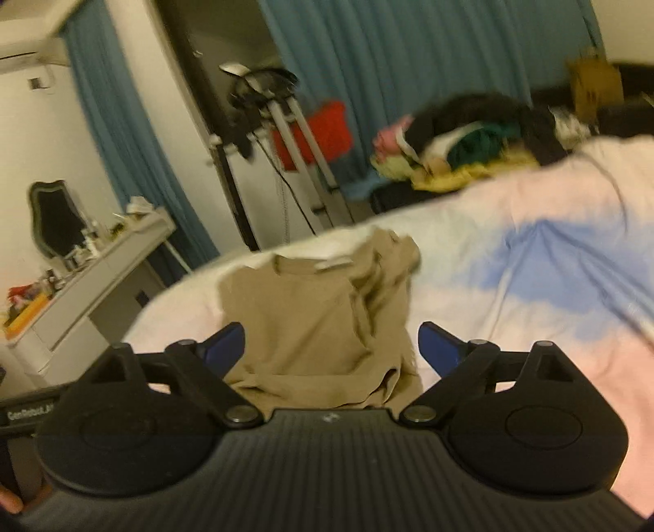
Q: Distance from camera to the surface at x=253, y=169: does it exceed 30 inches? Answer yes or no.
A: Yes.
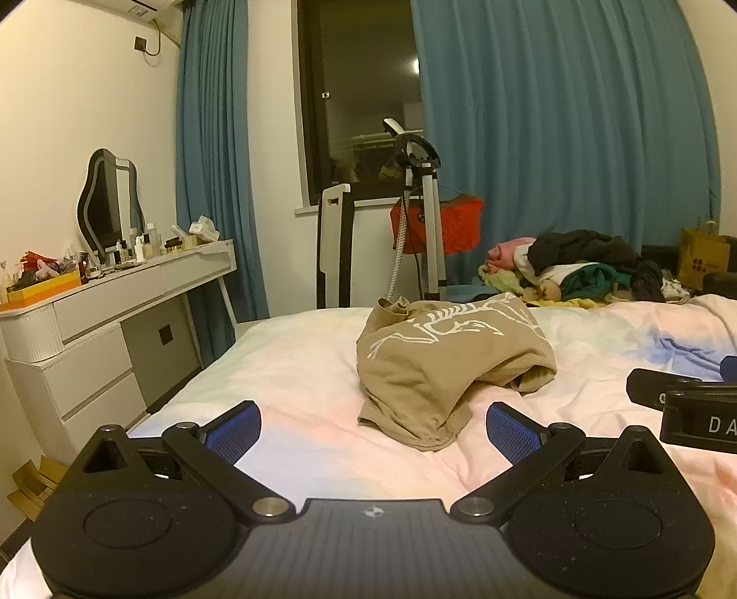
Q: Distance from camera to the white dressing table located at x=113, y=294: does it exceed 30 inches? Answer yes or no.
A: Yes.
